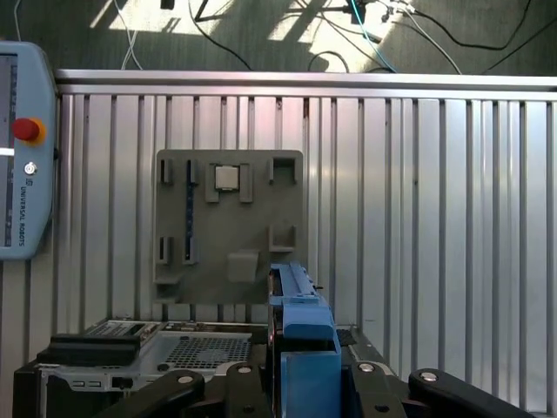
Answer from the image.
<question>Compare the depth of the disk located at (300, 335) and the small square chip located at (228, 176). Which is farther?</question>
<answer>the small square chip</answer>
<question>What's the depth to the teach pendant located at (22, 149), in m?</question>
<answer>0.461 m</answer>
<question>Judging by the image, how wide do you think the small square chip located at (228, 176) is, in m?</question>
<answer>0.031 m</answer>
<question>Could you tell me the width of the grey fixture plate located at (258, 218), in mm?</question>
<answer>215 mm</answer>
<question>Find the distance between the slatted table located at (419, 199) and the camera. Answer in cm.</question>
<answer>50.2 cm</answer>
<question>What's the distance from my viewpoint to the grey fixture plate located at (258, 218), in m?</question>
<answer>0.487 m</answer>
